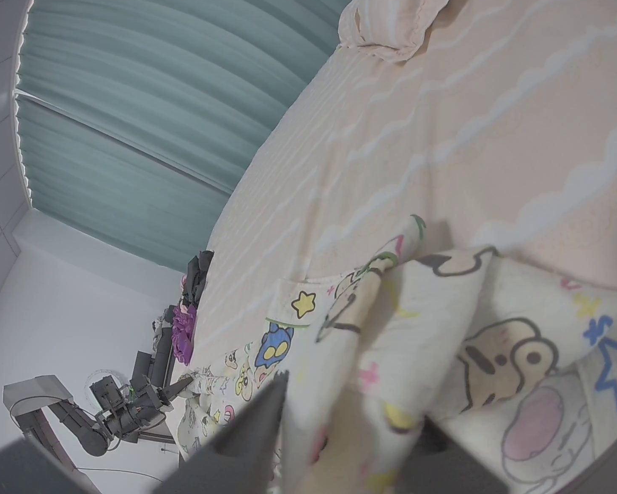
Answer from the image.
Q1. Can you tell how far pixel (190,207) is from the camera? Report lengths in meters. Reply in plain English.
A1. From where the picture was taken, pixel (190,207) is about 1.91 meters away.

Q2. In this picture, how far from the camera is pixel (190,429)? Report lengths in meters. Reply in plain English.
A2. From where the picture was taken, pixel (190,429) is about 0.32 meters away.

Q3. How much distance separates the camera from pixel (154,211)? Report lengths in meters. Reply in plain English.
A3. The estimated depth of pixel (154,211) from the camera is 1.93 meters.

Q4. In this picture, how far from the camera is pixel (139,250)? Report lengths in meters. Reply in plain English.
A4. The photo places pixel (139,250) at a depth of 2.34 meters.

Q5. Is pixel (516,238) nearer to the point the photo was taken from than pixel (136,253)? Yes or no?
A5. yes

Q6. For this image, determine the depth of pixel (364,194). Report lengths in meters. Reply in plain English.
A6. Pixel (364,194) sits 0.18 meters from the camera.

Q7. What's the length of the vector from pixel (139,250) to pixel (516,238)? Report lengths in meters. Reply in plain English.
A7. The vector from pixel (139,250) to pixel (516,238) has a length of 3.15 meters.

